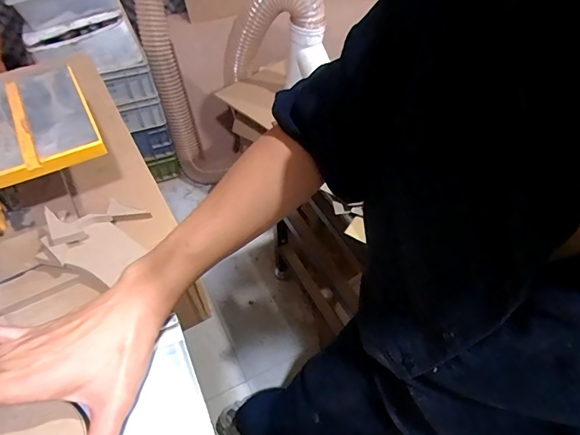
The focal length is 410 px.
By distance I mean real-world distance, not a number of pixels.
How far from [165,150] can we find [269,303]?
83.6 cm

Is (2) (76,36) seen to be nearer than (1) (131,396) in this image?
No

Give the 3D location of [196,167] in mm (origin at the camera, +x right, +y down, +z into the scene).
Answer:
(-423, -226, 1882)

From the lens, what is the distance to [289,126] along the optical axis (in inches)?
15.20

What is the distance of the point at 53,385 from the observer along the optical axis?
267 millimetres

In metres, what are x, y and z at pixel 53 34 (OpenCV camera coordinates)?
(-0.754, -0.581, 1.368)

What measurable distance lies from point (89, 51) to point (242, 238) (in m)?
1.337

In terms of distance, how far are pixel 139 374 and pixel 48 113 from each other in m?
0.450

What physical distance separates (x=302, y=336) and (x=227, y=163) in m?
0.897

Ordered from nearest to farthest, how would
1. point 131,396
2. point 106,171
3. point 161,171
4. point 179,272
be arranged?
point 131,396
point 179,272
point 106,171
point 161,171

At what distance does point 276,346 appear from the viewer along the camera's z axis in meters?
1.417

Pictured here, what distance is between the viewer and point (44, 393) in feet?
0.868

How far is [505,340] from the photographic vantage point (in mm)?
245

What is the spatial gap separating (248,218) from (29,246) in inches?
15.55

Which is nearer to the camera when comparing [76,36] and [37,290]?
[37,290]

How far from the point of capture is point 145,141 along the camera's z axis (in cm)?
174.9

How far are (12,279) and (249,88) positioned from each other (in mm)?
1184

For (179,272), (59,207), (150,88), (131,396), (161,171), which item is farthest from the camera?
(161,171)

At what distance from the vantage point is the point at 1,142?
547 millimetres

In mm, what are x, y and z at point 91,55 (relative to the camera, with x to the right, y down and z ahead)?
(-656, -536, 1413)

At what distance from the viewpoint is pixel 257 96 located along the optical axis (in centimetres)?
155.0

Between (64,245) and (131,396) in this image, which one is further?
(64,245)

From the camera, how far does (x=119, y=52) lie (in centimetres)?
148.3
